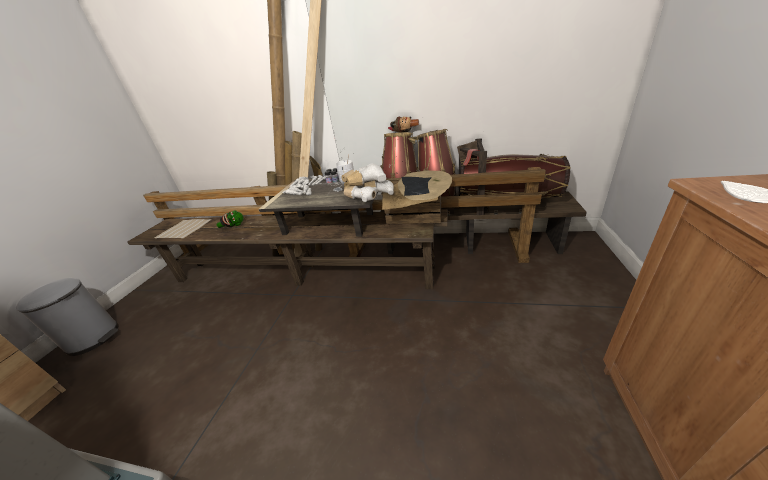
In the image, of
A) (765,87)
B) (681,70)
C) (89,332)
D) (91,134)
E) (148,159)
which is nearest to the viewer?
(765,87)

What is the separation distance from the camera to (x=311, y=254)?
2.001 meters

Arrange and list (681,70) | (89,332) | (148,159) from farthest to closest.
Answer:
(148,159), (89,332), (681,70)

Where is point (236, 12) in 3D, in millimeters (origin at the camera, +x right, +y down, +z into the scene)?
(-863, -1330, 1668)

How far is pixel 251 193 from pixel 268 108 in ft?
1.947

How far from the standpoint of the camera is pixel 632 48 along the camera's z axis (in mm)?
1431

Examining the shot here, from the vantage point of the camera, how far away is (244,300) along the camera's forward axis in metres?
1.811

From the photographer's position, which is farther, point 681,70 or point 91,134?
point 91,134

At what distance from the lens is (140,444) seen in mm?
1131

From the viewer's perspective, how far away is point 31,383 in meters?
1.274

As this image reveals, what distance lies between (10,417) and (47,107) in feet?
6.322

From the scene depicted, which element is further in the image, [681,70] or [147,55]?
[147,55]

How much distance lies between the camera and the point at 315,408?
1.162m

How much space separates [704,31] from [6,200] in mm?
3321

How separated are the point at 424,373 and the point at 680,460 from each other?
2.529ft

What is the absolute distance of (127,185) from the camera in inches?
81.17

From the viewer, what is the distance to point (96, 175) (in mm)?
1882

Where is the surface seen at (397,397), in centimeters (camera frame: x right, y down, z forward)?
(5.5, 63.9, 115.6)

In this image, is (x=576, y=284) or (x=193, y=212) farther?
(x=193, y=212)

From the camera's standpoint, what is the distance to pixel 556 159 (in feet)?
5.237

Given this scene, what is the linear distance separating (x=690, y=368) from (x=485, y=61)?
1577 millimetres

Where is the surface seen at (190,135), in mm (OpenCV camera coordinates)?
(-1460, -789, 2152)

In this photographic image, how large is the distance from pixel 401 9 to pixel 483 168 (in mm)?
952
